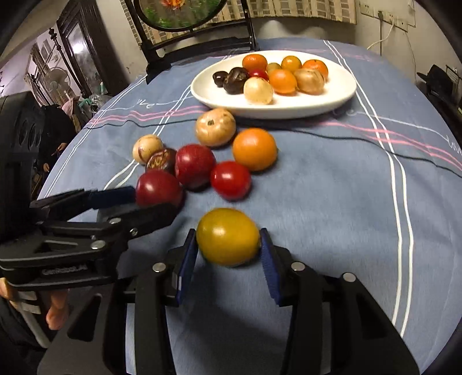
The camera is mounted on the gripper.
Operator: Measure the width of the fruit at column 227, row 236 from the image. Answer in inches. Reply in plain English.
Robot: The real width of the fruit at column 227, row 236 is roughly 1.6 inches.
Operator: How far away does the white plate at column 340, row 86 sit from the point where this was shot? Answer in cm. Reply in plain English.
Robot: The white plate at column 340, row 86 has a depth from the camera of 19.1 centimeters.
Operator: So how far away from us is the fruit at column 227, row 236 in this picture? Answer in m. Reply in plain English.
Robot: The fruit at column 227, row 236 is at a depth of 0.100 meters.
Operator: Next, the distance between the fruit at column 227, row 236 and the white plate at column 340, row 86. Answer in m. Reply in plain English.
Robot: Between the fruit at column 227, row 236 and the white plate at column 340, row 86, the distance is 0.260 meters.
